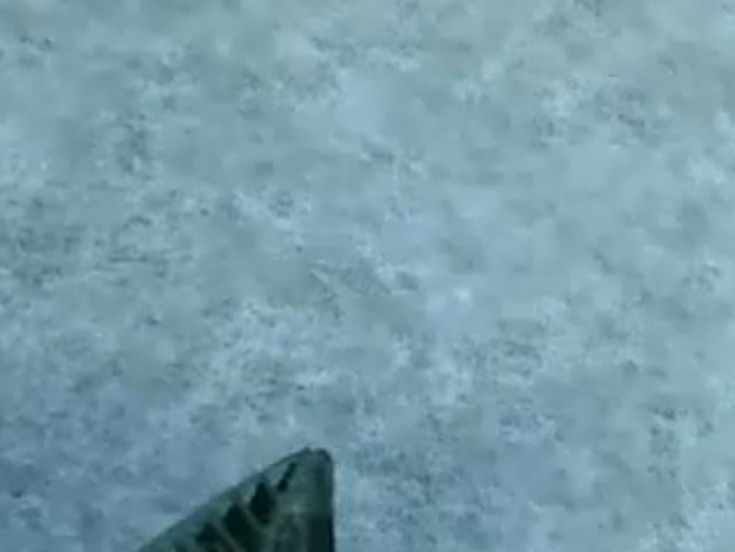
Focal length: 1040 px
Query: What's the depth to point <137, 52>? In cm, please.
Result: The camera is 18.7 cm from point <137, 52>.
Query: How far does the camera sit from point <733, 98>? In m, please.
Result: It's 0.191 m away.
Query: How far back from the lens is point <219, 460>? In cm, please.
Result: I'd estimate 16.1 cm.
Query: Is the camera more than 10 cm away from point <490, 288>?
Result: Yes.
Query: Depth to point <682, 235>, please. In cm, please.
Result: 17.9 cm, roughly.
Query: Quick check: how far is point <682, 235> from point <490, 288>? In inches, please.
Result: approx 1.4 in
